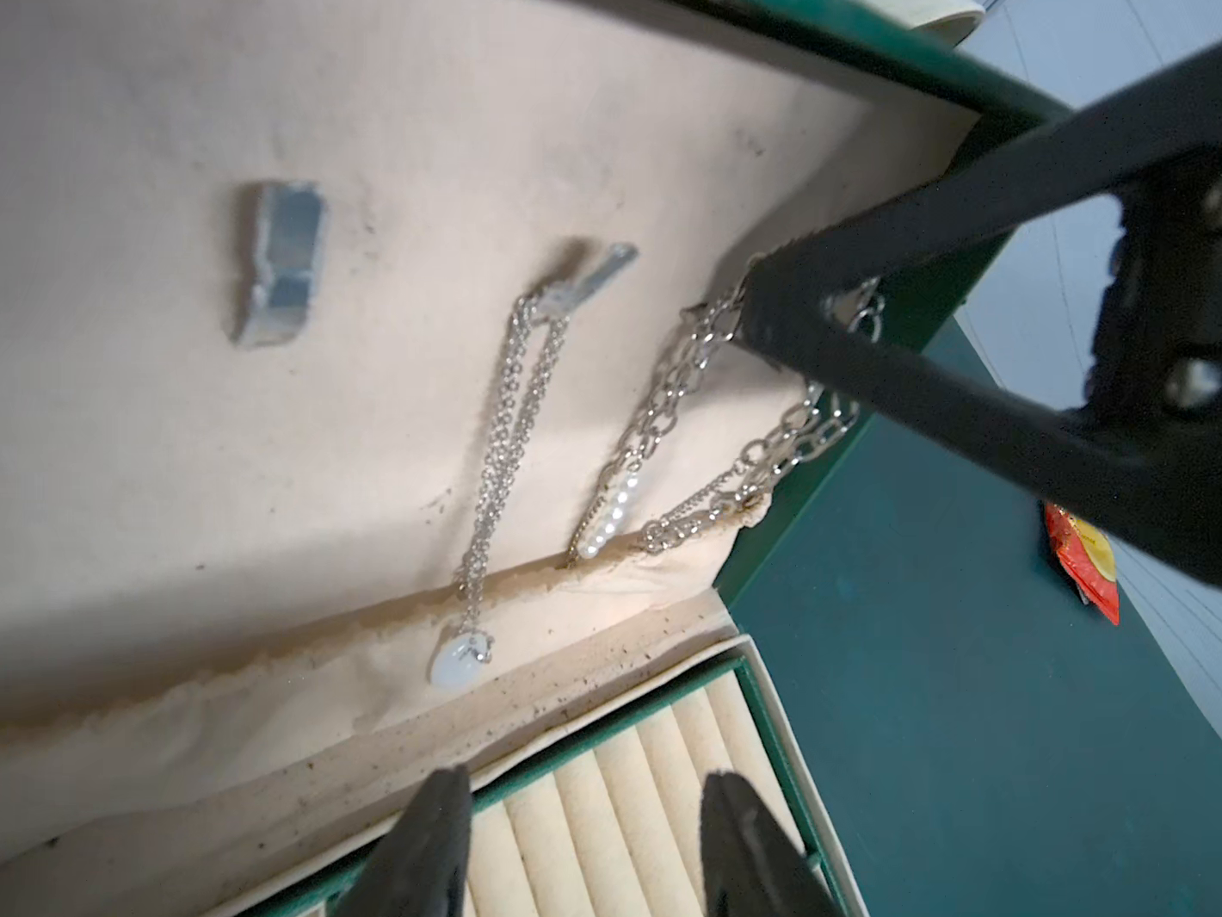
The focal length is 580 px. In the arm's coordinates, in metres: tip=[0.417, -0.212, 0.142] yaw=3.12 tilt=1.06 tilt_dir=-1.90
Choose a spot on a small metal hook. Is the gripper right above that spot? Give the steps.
Small metal hook: pixel (591, 275)
Spot straight below the gripper: (407, 814)
Gap right in the image ≈ -0.019 m (measured in the arm's xy plane; from this camera angle, the point appears right of the landing spot)
Gap up in the image ≈ 0.072 m
Image right, in the arm's axes = (cos(yaw), sin(yaw)) = (cos(3.12), sin(3.12)) = (-1.000, 0.022)
Image up, in the arm's axes = (-sin(yaw), cos(yaw)) = (-0.022, -1.000)
Move = gap right × image right + gap up × image up = -0.019 × (-1.000, 0.022) + 0.072 × (-0.022, -1.000) = (0.017, -0.072) m
Goal = tip + move = (0.417, -0.212) + (0.017, -0.072) = (0.434, -0.284) m
Length of the move = √(0.017² + (-0.072)²) = 0.074 m
Lined up (within 0.02 m)? 0.074 ≥ 0.02, so no
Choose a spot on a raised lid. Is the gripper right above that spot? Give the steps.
Raised lid: pixel (129, 352)
Spot straight below the gripper: (407, 814)
Gap right in the image ≈ -0.075 m
Gap up in the image ≈ 0.043 m
Image right, in the arm's axes = (cos(yaw), sin(yaw)) = (cos(3.12), sin(3.12)) = (-1.000, 0.022)
Image up, in the arm's axes = (-sin(yaw), cos(yaw)) = (-0.022, -1.000)
Move = gap right × image right + gap up × image up = -0.075 × (-1.000, 0.022) + 0.043 × (-0.022, -1.000) = (0.074, -0.045) m
Goal = tip + move = (0.417, -0.212) + (0.074, -0.045) = (0.491, -0.257) m
Length of the move = √(0.074² + (-0.045)²) = 0.087 m
Lined up (within 0.02 m)? 0.087 ≥ 0.02, so no
